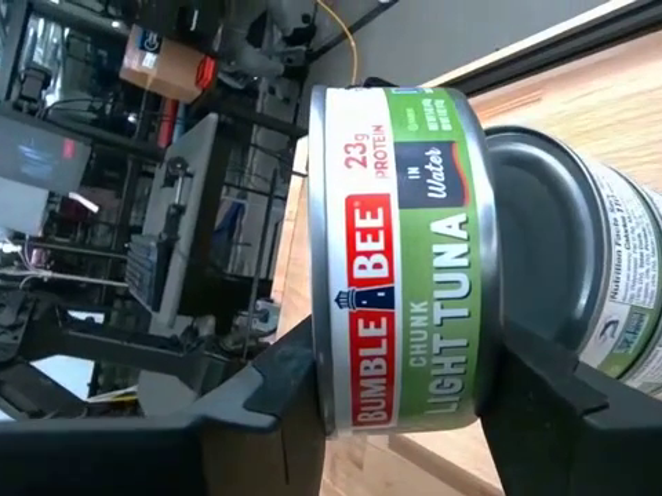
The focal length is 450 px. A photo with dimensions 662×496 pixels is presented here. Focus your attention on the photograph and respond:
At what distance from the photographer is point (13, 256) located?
291.2cm

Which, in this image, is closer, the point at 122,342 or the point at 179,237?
the point at 122,342

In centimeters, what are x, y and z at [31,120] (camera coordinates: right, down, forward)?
(-53.3, -22.8, 83.6)

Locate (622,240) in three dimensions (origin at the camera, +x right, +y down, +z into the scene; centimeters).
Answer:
(7.8, -0.2, 11.4)

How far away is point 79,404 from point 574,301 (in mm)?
532

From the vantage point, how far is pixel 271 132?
3.135 metres

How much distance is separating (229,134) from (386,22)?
1.770 meters

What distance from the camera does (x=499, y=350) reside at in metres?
0.079

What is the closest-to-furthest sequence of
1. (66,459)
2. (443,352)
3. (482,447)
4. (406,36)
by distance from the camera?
(66,459), (443,352), (482,447), (406,36)

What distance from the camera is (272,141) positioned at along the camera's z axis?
314.2 cm

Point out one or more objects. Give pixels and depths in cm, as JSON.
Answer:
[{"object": "Bumble Bee tin", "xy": [397, 262], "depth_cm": 7.5}]

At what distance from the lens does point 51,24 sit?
319.0 centimetres

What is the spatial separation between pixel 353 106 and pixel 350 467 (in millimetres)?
564

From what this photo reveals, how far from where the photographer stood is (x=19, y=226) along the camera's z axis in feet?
8.782

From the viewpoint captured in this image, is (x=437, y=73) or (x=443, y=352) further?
(x=437, y=73)

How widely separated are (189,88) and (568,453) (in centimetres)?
237.7

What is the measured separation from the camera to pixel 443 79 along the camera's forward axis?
1.747 ft

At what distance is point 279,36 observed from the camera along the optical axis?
10.305ft
